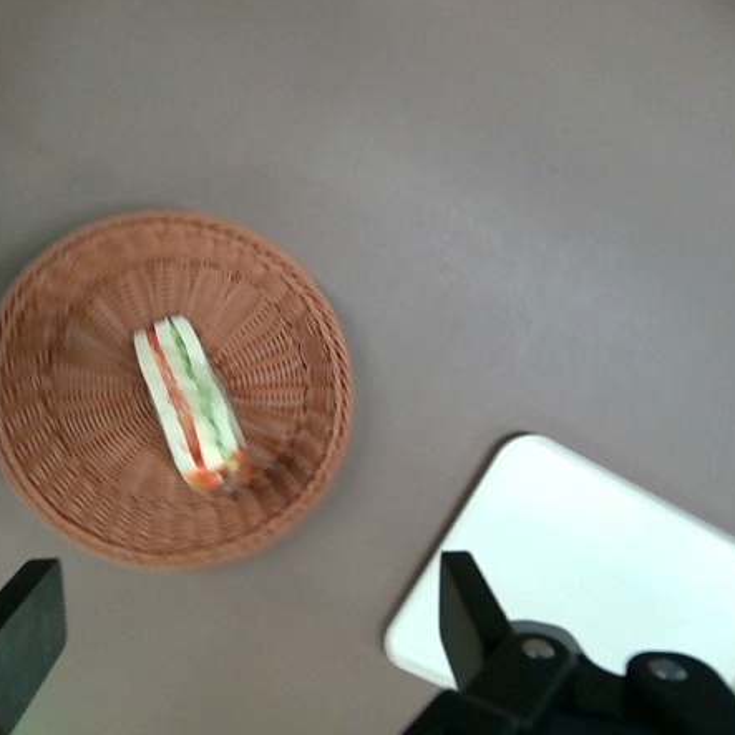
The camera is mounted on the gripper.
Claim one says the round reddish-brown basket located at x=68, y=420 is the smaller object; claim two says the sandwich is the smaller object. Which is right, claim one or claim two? claim two
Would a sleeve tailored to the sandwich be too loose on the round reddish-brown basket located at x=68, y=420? no
